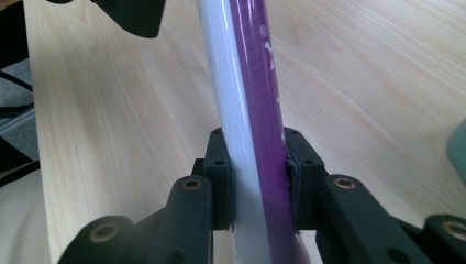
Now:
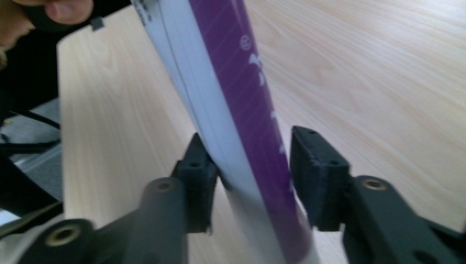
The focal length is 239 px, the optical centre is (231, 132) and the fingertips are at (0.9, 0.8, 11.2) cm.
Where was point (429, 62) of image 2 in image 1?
[398, 26]
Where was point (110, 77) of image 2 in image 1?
[83, 30]
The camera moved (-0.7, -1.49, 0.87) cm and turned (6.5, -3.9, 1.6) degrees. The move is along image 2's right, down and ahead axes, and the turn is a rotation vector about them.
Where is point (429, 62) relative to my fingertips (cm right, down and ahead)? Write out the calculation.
Match in image 1: (398, 26)
Lens distortion: small
Corrected for the turn = (398, 26) rotated by (-6.5, 3.9, -1.6) degrees = (412, 48)
Shift in x = 412 - 429 = -17 px
Pixels from centre = 412 - 231 = 181 px
Depth = (focal length * move right - pixels from centre * move ahead) / shift = (239 * (-0.7) - 181 * 0.87) / (-17) = (-167.3 - 157.47) / (-17) = -324.77 / (-17) = 19.1 cm
Right of the camera = (x - centre x) * depth / focal length = (429 - 231) * 19.1 / 239 = 15.8 cm
Down from the camera = (y - centre y) * depth / focal length = (62 - 132) * 19.1 / 239 = -5.6 cm
Offset = (right, down, depth) - fingertips = (15.8, -5.6, 19.1) - (0.9, 0.8, 11.2) = (14.9, -6.4, 7.9) cm
Is that point where the fingertips would close? no
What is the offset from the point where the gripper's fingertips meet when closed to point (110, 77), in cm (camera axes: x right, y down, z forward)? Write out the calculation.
Match in image 1: (83, 30)
Lens distortion: small
Corrected for the turn = (83, 30) rotated by (-6.5, 3.9, -1.6) degrees = (108, 67)
Shift in y = 67 - 77 = -10 px
Pixels from centre = 67 - 132 = -65 px
Depth = (focal length * move down - pixels from centre * move ahead) / shift = (239 * (-1.49) - (-65) * 0.87) / (-10) = (-356.11 - (-56.55)) / (-10) = -299.56 / (-10) = 30.0 cm
Right of the camera: about -15.4 cm
Down from the camera: about -6.9 cm
Offset = (right, down, depth) - fingertips = (-15.4, -6.9, 30.0) - (0.9, 0.8, 11.2) = (-16.3, -7.7, 18.8) cm
Is that point where the fingertips would close? no
